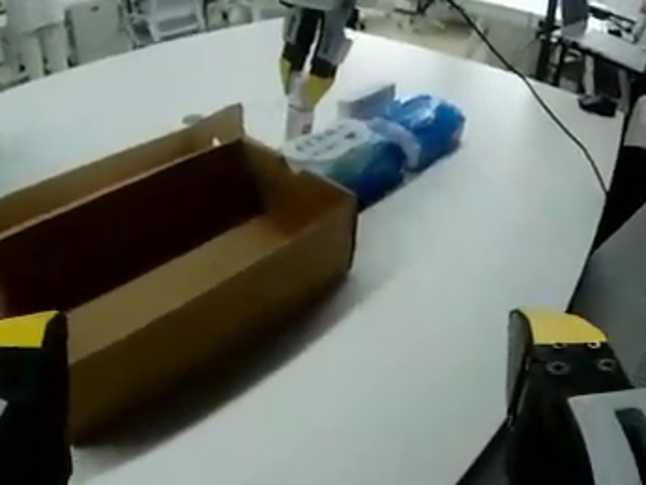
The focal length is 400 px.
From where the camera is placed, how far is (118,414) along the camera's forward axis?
23.8 cm

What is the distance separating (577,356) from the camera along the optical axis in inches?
3.29

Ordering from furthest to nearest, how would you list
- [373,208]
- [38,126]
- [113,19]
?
[113,19] → [38,126] → [373,208]

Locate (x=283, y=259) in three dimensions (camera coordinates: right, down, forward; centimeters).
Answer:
(-2.7, 1.2, 28.0)

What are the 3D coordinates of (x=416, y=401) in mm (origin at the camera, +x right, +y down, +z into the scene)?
(72, 124, 280)

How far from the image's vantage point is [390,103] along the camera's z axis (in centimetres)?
55.4

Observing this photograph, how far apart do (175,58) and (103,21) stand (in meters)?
2.380

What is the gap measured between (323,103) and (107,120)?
0.393 meters

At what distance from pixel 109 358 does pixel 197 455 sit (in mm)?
97

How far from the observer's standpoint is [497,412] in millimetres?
267

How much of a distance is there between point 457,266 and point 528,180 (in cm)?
21.3

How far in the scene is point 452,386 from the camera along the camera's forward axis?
288mm

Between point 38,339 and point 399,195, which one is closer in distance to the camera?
point 38,339

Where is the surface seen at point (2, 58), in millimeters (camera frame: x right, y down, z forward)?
(-2567, -1307, 2142)

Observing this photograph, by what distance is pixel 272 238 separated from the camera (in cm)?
40.7

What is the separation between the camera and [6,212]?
0.357m

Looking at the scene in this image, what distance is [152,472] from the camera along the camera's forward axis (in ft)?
0.737

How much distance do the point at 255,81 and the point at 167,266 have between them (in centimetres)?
52.2

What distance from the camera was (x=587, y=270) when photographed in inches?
14.70

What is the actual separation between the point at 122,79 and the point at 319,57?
24.13 inches

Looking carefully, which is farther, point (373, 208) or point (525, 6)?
point (525, 6)

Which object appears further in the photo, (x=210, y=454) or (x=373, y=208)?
(x=373, y=208)

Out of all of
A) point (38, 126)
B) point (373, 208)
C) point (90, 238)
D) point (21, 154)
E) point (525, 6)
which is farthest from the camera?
point (525, 6)
